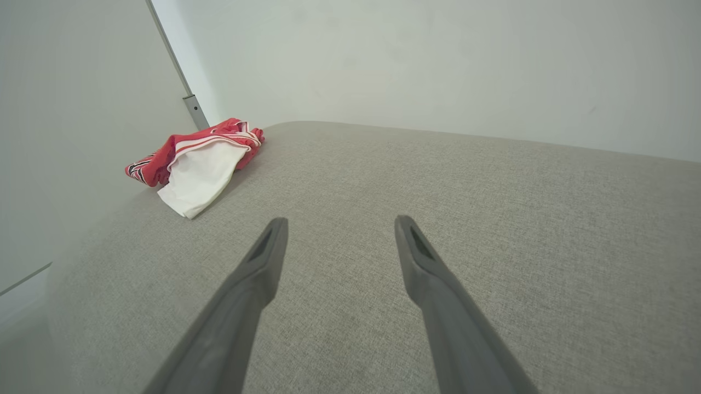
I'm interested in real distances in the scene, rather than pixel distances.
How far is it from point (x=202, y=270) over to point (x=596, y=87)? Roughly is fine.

583 millimetres

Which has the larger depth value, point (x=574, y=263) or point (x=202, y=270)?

Point (x=202, y=270)

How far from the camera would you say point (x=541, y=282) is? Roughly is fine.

162 millimetres

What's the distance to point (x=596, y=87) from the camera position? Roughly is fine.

391 millimetres

